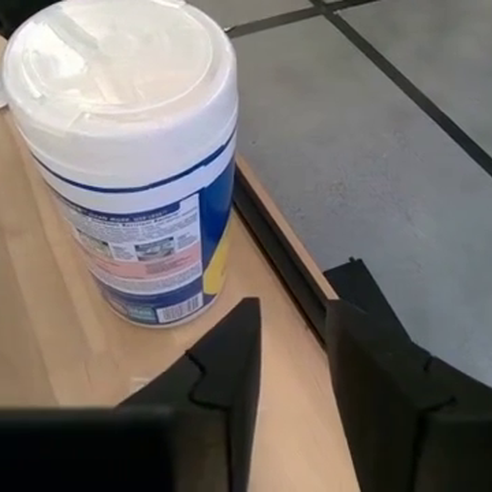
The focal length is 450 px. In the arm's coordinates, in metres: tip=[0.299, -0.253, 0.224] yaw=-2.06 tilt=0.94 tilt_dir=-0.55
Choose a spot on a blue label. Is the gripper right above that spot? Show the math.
Blue label: pixel (144, 250)
Going straight down, the gripper lands at: (243, 457)
Offset right in the picture ≈ -0.063 m
Offset up in the picture ≈ 0.085 m
Picture right, in the arm's axes = (cos(yaw), sin(yaw)) = (cos(-2.06), sin(-2.06)) = (-0.470, -0.883)
Picture up, in the arm's axes = (-sin(yaw), cos(yaw)) = (0.883, -0.470)
Move = offset right · picture right + offset up · picture up = -0.063 · (-0.470, -0.883) + 0.085 · (0.883, -0.470) = (0.105, 0.016) m
Target = tip + move = (0.299, -0.253) + (0.105, 0.016) = (0.404, -0.237) m
Distance to move = √(0.105² + 0.016²) = 0.106 m
Lined up (within 0.02 m)? 0.106 ≥ 0.02, so no
